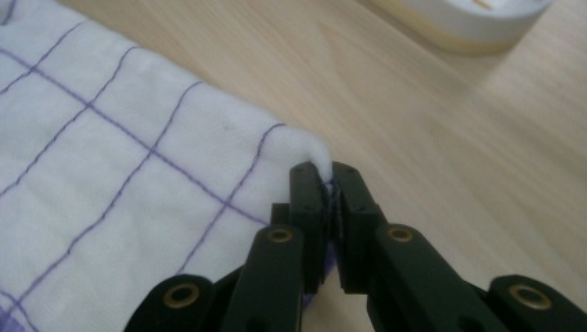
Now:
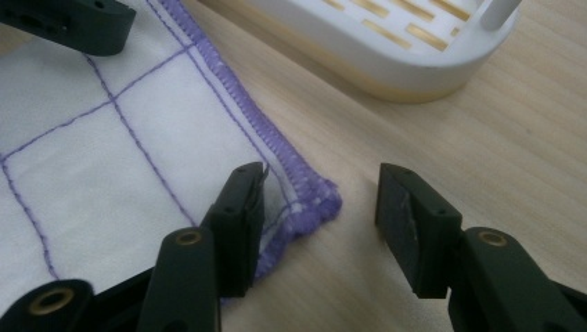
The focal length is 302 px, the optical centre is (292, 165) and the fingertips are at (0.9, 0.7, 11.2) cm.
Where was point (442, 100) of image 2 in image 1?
[500, 52]
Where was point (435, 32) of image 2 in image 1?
out of view
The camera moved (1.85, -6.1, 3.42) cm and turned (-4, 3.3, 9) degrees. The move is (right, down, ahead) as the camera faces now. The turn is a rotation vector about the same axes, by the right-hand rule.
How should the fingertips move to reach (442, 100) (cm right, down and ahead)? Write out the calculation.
In image 1: (500, 52)
Lens distortion: small
Corrected for the turn = (500, 52) rotated by (4, -3.3, -9) degrees = (460, 2)
Disparity in y = 2 - 100 = -98 px
Pixels from centre = 2 - 165 = -163 px
Depth = (focal length × move down - pixels from centre × move ahead) / disparity = (302 × (-6.1) - (-163) × 3.42) / (-98) = (-1842.2 - (-557.46)) / (-98) = -1284.74 / (-98) = 13.1 cm
Right of the camera = (x - centre x) × depth / focal length = (442 - 292) × 13.1 / 302 = 6.5 cm
Down from the camera = (y - centre y) × depth / focal length = (100 - 165) × 13.1 / 302 = -2.8 cm
From the fingertips = (right, down, depth) - fingertips = (6.5, -2.8, 13.1) - (0.9, 0.7, 11.2) = (5.6, -3.5, 1.9) cm
Between the fingers? no
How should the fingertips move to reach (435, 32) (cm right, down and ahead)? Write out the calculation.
In image 1: out of view, so can't triangulate
Depth ≈ 12.0 cm
Right of the camera = (x - centre x) × depth / focal length = (435 - 292) × 12.0 / 302 = 5.7 cm
Down from the camera = (y - centre y) × depth / focal length = (32 - 165) × 12.0 / 302 = -5.3 cm
From the fingertips = (right, down, depth) - fingertips = (5.7, -5.3, 12.0) - (0.9, 0.7, 11.2) = (4.8, -6.0, 0.8) cm
Between the fingers? no
